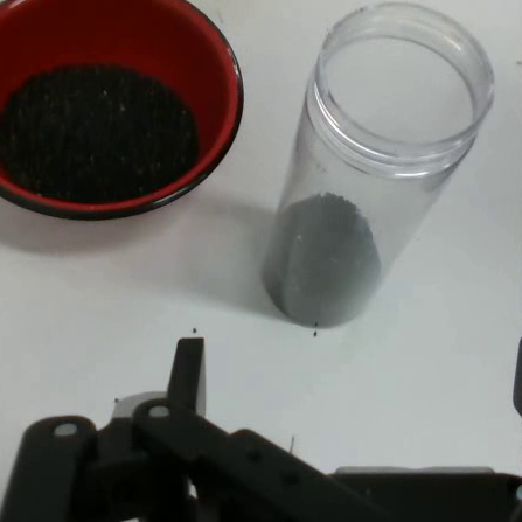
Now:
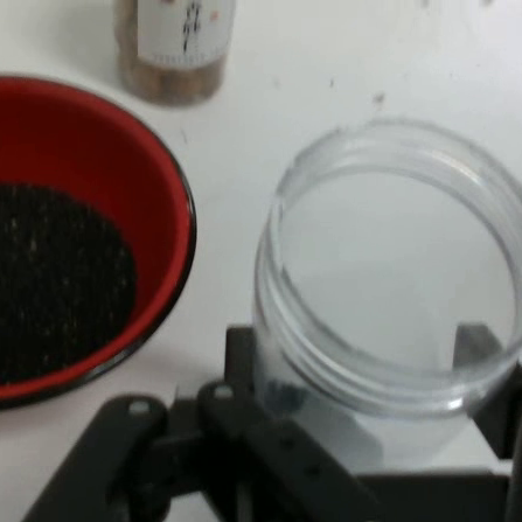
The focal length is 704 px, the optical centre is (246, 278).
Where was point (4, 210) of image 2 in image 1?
[95, 84]
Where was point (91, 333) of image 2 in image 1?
[170, 171]
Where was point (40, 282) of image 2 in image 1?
[130, 135]
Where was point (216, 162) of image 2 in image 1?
[249, 38]
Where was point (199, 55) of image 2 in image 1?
out of view
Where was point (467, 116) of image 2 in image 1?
out of view
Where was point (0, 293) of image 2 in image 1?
[105, 144]
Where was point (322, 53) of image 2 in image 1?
out of view
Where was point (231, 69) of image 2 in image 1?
out of view
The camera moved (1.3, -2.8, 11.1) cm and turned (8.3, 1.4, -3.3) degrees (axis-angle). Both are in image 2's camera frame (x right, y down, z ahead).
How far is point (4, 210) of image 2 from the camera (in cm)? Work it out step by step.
Match in image 1: (95, 84)
Lens distortion: small
With the camera's turn undone = (95, 84) rotated by (-8.3, -1.4, 3.3) degrees = (90, 181)
Disparity in x = 90 − 4 = 86 px
Pixels from centre = 90 − 246 = -156 px
Depth = (focal length × move right − pixels from centre × move ahead) / disparity = (704 × 1.3 − (-156) × 11.1) / 86 = (915.2 − (-1731.6)) / 86 = 2646.8 / 86 = 30.8 cm
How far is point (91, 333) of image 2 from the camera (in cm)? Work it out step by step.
Match in image 1: (170, 171)
Lens distortion: small
With the camera's turn undone = (170, 171) rotated by (-8.3, -1.4, 3.3) degrees = (157, 269)
Disparity in x = 157 − 91 = 66 px
Pixels from centre = 157 − 246 = -89 px
Depth = (focal length × move right − pixels from centre × move ahead) / disparity = (704 × 1.3 − (-89) × 11.1) / 66 = (915.2 − (-987.9)) / 66 = 1903.1 / 66 = 28.8 cm
